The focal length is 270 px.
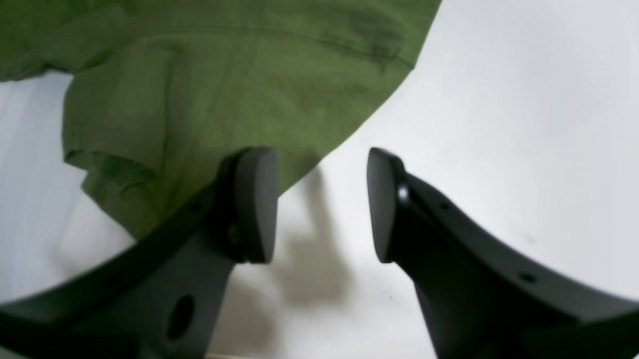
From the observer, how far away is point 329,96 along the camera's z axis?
18.3 centimetres

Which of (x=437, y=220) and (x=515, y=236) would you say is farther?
(x=515, y=236)

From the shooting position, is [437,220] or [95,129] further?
[95,129]

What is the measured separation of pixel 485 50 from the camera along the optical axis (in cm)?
18.3

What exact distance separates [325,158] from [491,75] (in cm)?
12.3

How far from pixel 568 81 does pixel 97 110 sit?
310 mm

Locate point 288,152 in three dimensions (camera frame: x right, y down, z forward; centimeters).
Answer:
(-2.1, -1.8, 18.0)

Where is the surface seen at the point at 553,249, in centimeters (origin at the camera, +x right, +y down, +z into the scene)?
(14.3, 4.2, 16.6)

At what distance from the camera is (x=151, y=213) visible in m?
0.177

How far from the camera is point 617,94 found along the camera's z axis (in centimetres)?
17.6

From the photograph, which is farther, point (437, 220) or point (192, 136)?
point (192, 136)

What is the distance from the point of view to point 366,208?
0.571 ft

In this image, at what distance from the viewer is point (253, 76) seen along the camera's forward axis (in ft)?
0.617

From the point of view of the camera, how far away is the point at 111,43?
0.649 ft

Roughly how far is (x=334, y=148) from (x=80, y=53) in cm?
20.0

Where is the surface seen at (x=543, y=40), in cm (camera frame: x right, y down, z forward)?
(15.0, -9.4, 18.2)

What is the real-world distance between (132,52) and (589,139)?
1.031ft

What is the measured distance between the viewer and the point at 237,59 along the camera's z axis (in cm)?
19.0

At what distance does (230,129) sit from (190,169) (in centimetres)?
3.7

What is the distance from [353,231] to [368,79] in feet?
0.329

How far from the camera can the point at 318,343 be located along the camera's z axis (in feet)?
0.547
